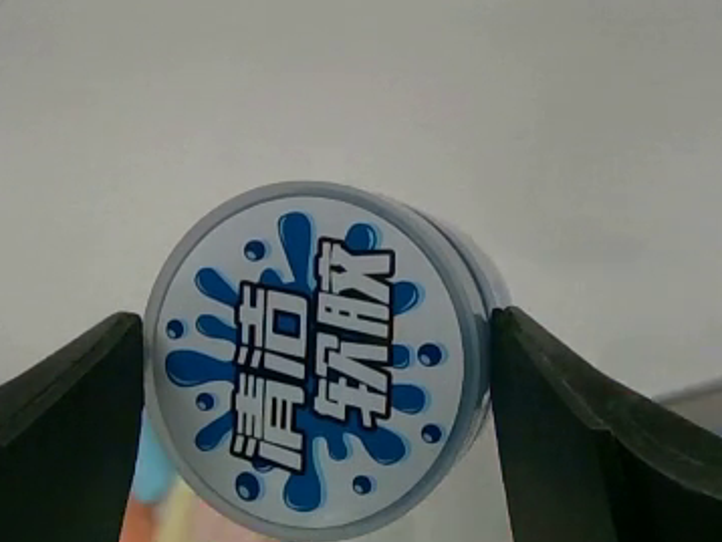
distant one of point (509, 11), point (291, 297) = point (509, 11)
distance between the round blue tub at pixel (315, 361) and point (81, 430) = 44 millimetres
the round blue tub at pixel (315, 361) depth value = 140 millimetres
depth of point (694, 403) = 303 millimetres
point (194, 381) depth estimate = 147 millimetres
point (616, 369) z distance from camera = 322 millimetres
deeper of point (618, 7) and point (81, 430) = point (618, 7)
